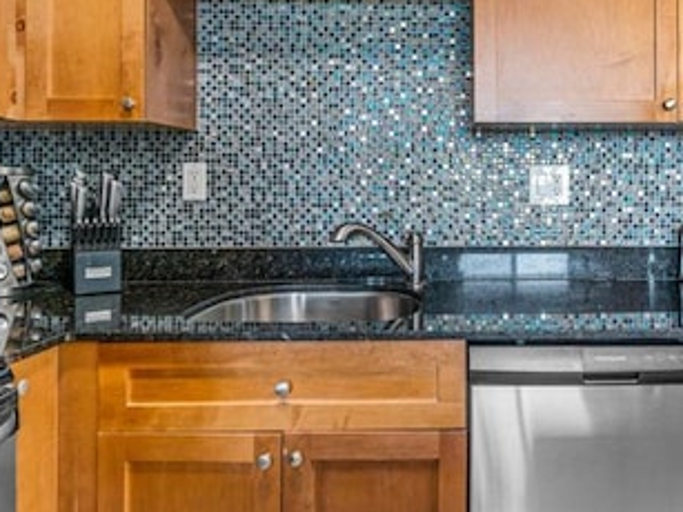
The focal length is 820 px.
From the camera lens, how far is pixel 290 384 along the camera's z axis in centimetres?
165

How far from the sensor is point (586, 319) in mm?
1632

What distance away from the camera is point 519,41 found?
1.84 meters

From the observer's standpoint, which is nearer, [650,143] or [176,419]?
[176,419]

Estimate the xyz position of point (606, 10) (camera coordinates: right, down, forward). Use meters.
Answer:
(0.61, -0.57, 1.81)

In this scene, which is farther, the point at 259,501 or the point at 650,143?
the point at 650,143

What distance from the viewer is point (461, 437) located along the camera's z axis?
1.61 meters

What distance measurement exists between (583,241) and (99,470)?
1.28 metres

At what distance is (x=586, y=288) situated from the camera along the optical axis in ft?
6.75

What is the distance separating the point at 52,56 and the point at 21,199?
36cm

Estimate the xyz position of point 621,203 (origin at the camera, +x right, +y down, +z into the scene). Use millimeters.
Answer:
(762, -140, 2147)

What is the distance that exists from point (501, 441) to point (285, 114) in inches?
42.6

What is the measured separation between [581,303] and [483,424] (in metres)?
0.42

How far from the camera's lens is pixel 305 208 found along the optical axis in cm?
225

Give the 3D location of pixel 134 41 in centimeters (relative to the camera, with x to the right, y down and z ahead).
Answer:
(-47, -50, 195)

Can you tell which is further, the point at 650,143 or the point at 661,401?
the point at 650,143

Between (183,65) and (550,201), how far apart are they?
1.03 m

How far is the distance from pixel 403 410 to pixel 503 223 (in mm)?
757

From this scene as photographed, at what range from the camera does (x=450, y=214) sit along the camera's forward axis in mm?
2200

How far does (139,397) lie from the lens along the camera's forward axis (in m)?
1.70

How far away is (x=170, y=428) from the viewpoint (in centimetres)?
169
